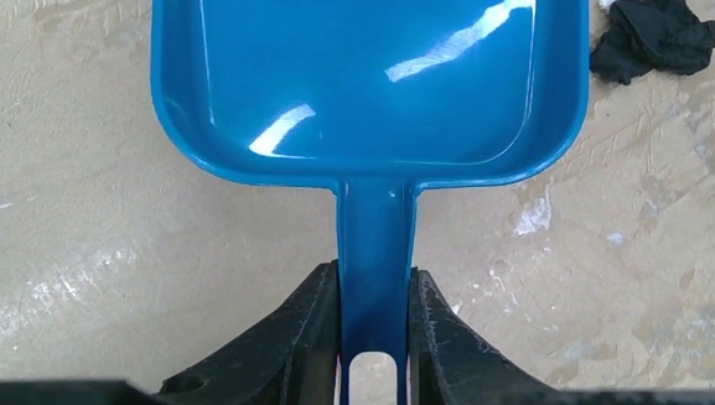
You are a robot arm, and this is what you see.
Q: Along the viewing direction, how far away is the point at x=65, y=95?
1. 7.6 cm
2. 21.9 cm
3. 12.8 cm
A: 2
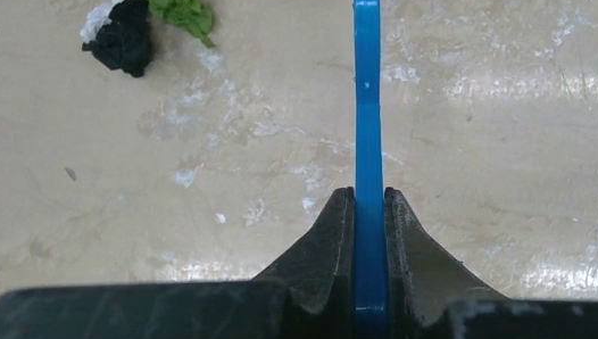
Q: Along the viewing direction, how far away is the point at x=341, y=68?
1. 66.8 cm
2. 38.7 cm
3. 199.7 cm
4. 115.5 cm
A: 2
